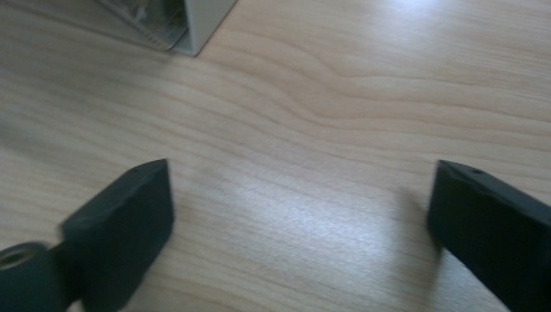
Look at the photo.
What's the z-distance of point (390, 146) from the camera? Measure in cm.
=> approximately 11.5 cm
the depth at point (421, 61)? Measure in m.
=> approximately 0.135 m
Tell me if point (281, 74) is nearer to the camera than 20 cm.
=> yes
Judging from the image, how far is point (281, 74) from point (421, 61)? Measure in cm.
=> approximately 6.8 cm
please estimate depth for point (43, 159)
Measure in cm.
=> approximately 11.2 cm
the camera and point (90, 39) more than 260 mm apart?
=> no
